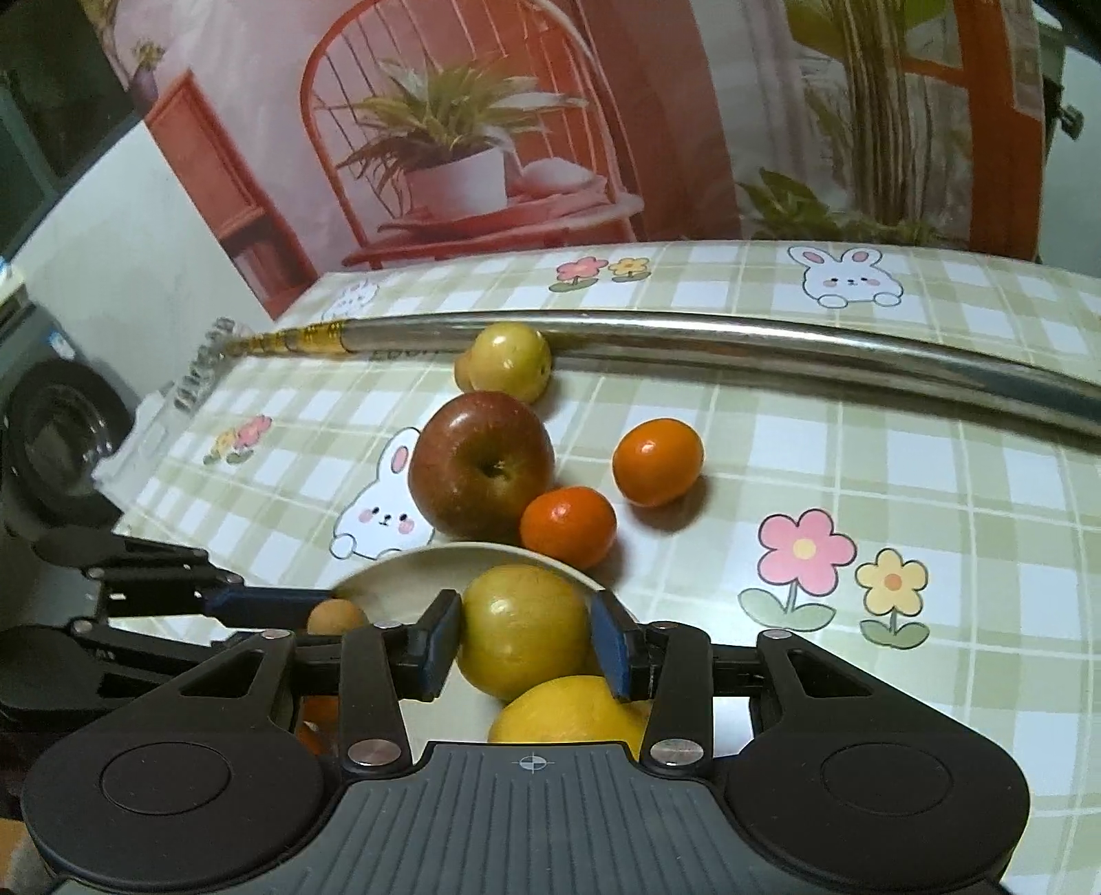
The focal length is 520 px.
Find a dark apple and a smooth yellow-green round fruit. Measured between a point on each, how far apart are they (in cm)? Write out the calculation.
Dark apple: at (483, 455), depth ≈ 21.1 cm
Smooth yellow-green round fruit: at (510, 355), depth ≈ 27.2 cm
Gap across the image ≈ 5.8 cm
Depth gap = 27.2 − 21.1 = 6.1 cm
Straight-line distance = √(gap across the image² + depth gap²) = √(5.8² + 6.1²) = 8.4 cm
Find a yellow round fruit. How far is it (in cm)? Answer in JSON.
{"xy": [525, 619], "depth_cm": 13.8}
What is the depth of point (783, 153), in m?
0.42
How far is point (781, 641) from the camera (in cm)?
8.6
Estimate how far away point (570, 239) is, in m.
0.61
